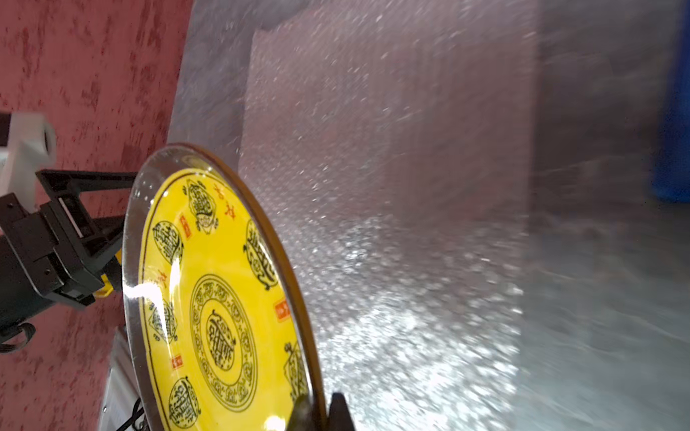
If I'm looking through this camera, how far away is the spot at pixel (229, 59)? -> About 471 mm from the camera.
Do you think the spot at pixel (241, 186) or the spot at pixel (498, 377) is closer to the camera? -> Pretty sure it's the spot at pixel (241, 186).
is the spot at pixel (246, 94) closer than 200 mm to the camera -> No.
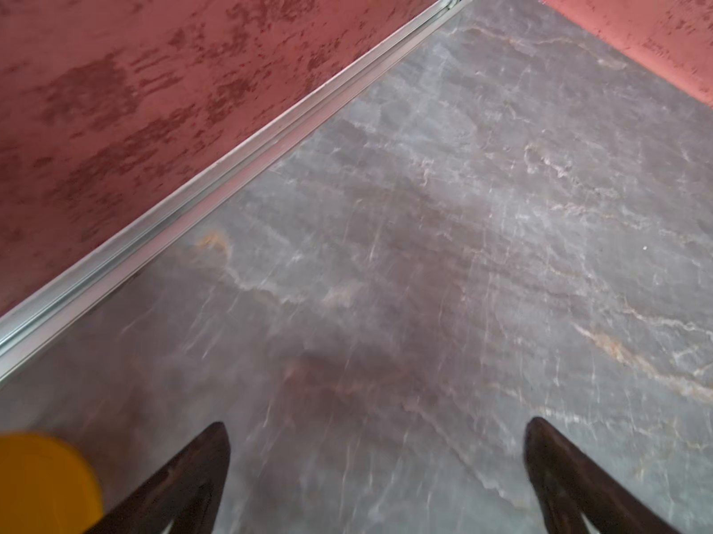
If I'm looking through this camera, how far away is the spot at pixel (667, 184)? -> About 228 mm from the camera.
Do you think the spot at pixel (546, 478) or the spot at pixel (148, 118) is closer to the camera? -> Pretty sure it's the spot at pixel (546, 478).
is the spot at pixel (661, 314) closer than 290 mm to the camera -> Yes.
